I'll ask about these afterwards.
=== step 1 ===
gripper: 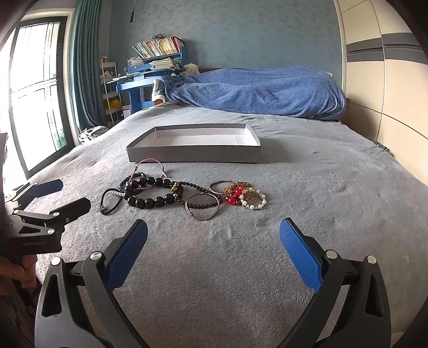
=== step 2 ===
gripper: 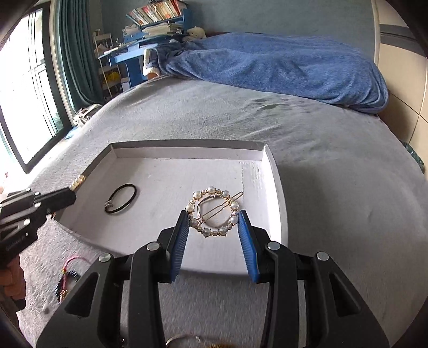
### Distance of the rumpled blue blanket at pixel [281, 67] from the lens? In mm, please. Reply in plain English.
It's about 607 millimeters away.

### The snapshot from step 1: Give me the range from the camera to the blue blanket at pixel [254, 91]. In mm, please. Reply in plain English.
Close to 962 millimeters.

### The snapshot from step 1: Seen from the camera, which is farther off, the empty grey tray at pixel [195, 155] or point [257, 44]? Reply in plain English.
I'd go with point [257, 44].

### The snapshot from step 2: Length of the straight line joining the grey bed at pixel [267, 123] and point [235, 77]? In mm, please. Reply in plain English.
It comes to 484 millimeters.

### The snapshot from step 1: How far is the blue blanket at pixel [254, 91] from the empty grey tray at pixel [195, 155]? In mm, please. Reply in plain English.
874 millimeters

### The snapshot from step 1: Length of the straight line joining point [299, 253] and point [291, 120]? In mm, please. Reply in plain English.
Around 826 millimeters.

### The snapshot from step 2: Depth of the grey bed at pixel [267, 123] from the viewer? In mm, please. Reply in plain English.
Roughly 374 millimeters from the viewpoint.

